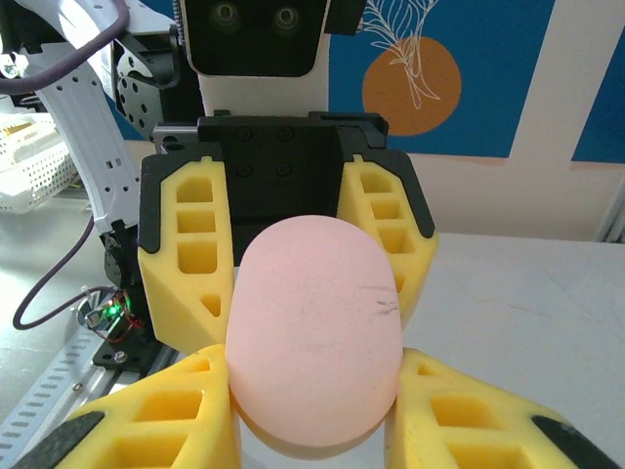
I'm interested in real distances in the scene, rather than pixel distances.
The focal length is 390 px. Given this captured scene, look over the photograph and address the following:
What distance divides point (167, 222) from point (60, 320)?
0.509m

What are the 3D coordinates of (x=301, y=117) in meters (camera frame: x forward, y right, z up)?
(0.161, -0.004, 0.049)

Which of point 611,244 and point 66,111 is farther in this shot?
point 611,244

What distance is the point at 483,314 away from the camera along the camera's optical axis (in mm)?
531

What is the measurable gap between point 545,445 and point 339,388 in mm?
37

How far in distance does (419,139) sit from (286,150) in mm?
574

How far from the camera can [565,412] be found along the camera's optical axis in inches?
16.00

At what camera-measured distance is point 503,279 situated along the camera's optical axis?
594 millimetres

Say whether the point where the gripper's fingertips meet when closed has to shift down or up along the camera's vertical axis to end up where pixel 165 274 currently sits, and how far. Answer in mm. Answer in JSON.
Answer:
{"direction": "up", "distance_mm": 23}

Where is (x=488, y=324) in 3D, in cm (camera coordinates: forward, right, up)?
(51.3, 24.0, -12.2)

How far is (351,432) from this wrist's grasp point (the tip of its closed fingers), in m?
0.020

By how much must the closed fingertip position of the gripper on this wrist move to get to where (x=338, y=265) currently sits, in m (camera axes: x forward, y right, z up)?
(0.003, 0.006, 0.026)

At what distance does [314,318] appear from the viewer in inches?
3.46

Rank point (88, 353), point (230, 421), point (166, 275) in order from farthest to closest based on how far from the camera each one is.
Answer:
point (88, 353) → point (166, 275) → point (230, 421)

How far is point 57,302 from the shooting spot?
1.770 feet

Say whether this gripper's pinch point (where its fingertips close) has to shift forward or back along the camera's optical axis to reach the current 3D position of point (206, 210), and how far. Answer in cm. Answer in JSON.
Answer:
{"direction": "forward", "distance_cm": 2.3}

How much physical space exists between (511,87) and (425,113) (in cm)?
13.9

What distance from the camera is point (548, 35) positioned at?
0.574 m

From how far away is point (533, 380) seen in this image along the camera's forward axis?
1.444ft

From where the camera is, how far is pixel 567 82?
606mm

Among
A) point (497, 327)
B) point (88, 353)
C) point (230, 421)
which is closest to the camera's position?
point (230, 421)

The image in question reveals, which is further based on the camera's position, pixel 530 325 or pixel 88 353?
pixel 530 325

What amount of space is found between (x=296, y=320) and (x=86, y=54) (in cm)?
23.2

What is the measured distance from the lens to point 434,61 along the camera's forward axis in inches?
23.91

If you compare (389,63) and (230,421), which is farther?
(389,63)

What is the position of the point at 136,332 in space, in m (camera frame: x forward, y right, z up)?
(0.479, -0.219, -0.123)

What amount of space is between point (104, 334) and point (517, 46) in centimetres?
72.2
